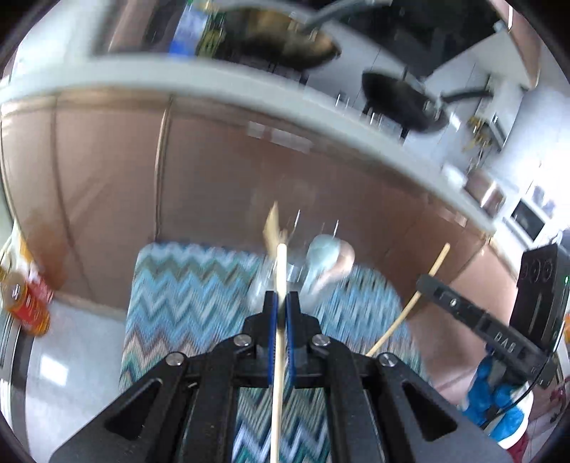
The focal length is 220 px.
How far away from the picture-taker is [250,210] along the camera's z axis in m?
0.390

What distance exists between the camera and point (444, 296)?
13.6 centimetres

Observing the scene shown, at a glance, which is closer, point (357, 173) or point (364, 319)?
point (357, 173)

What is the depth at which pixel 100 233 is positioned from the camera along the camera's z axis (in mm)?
356

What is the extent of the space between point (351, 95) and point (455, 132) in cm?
73.5

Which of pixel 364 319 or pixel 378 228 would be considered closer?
pixel 364 319

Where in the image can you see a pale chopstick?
(280,285)

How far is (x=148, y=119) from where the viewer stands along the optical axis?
24.3 centimetres

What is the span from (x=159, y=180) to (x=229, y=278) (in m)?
0.220

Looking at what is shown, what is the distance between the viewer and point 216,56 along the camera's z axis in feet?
1.654

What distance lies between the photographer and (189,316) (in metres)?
0.314

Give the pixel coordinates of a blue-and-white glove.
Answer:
(499, 399)

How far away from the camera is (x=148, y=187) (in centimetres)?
31.9

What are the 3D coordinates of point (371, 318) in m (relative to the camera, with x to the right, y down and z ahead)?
(0.202, 0.179, 0.444)

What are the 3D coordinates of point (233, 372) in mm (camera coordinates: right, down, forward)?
(-17, 46, 65)

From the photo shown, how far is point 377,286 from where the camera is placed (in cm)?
52.7

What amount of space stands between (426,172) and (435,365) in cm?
100.7

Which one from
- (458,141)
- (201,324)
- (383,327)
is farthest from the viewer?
(458,141)

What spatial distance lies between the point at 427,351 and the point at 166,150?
1.315 m
